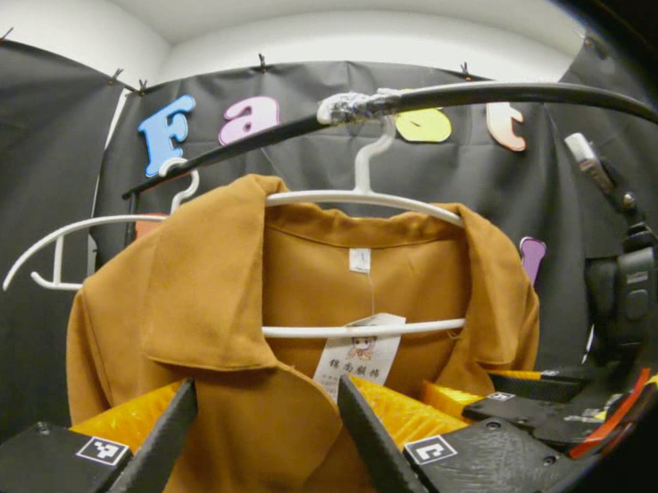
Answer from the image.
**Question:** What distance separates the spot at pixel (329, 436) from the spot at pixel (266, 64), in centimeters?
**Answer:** Approx. 111.9cm.

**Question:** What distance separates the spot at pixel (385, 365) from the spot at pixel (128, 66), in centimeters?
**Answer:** Approx. 197.0cm.

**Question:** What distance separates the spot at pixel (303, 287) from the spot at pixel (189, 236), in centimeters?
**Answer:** Approx. 7.6cm.

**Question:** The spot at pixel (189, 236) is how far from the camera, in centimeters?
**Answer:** Approx. 13.4cm.

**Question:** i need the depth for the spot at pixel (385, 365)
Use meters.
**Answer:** Approx. 0.170m.

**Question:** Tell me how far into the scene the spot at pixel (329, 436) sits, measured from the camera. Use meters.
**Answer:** Approx. 0.127m.

